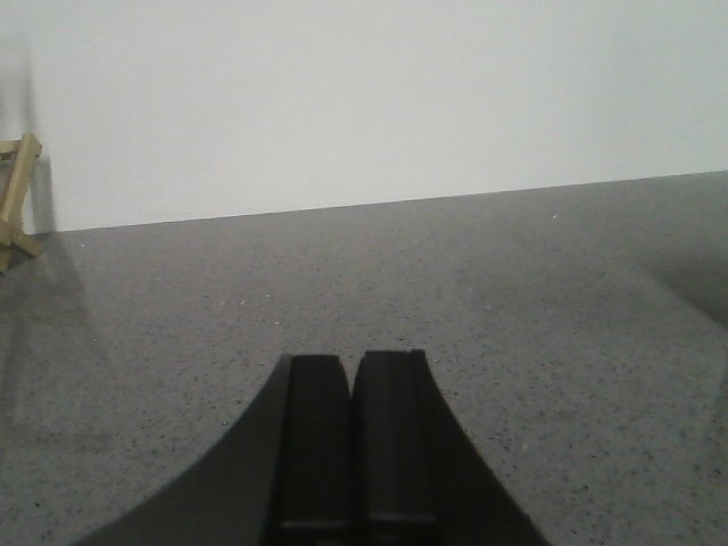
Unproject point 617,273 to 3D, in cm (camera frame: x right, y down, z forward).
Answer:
(21.6, 1.9, 46.0)

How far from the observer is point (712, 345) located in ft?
1.150

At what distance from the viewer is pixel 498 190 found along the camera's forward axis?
716mm

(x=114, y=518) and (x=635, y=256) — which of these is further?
(x=635, y=256)

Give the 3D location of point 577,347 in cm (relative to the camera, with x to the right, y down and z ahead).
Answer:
(14.5, 6.2, 36.2)

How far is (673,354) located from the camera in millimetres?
346

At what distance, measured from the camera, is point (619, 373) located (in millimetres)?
331

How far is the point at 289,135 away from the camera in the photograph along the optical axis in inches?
27.02

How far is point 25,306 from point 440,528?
50.9cm

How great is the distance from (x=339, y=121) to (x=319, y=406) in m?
0.617

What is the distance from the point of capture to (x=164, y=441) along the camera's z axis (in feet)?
0.998

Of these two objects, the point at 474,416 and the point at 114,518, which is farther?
the point at 474,416

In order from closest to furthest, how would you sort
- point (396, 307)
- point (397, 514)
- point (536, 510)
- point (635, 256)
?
1. point (397, 514)
2. point (536, 510)
3. point (396, 307)
4. point (635, 256)

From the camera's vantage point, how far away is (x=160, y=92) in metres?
0.664

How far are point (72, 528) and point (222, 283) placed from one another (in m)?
0.274

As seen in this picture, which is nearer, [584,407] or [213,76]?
[584,407]

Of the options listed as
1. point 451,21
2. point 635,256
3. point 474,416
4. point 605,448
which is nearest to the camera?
point 605,448

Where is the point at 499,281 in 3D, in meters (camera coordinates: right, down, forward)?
(0.123, 0.025, 0.462)

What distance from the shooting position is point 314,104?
0.675 meters

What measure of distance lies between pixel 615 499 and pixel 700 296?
0.229 m

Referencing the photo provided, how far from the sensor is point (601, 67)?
670 millimetres

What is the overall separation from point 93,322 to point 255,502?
42.7 centimetres

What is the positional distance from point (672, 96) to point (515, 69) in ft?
0.639
